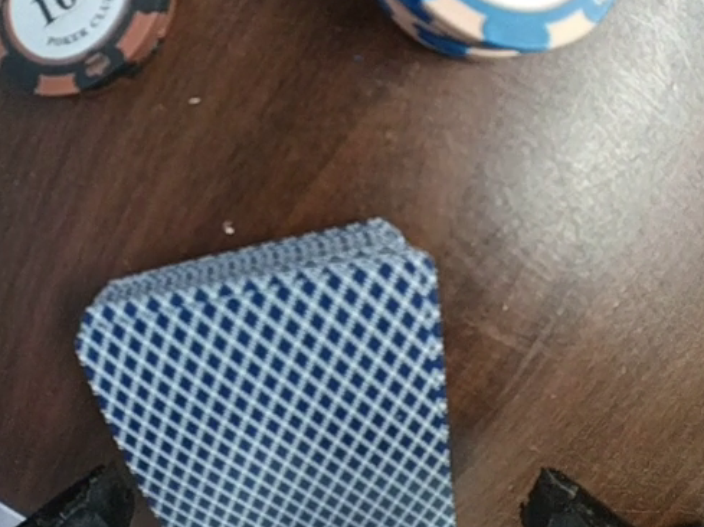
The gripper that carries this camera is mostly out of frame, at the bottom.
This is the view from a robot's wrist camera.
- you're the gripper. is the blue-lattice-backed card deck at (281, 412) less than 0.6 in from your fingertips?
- Nope.
